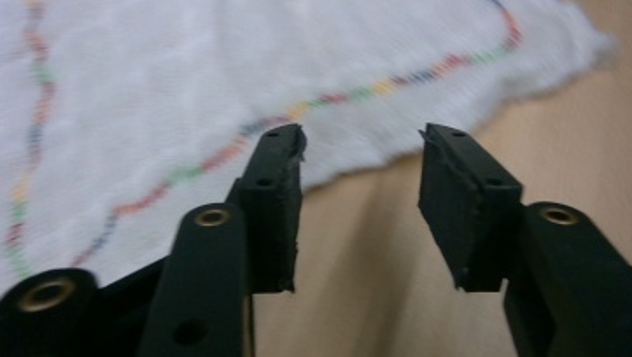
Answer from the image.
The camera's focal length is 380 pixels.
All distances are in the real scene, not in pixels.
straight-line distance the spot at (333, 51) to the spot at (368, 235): 97mm
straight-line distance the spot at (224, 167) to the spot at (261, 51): 67mm
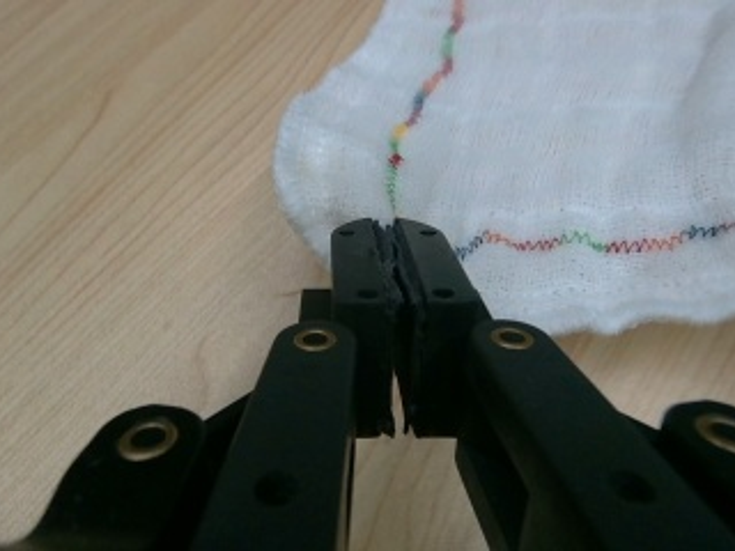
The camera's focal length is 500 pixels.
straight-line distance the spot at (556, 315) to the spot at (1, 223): 169mm
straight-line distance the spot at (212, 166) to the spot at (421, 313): 108mm
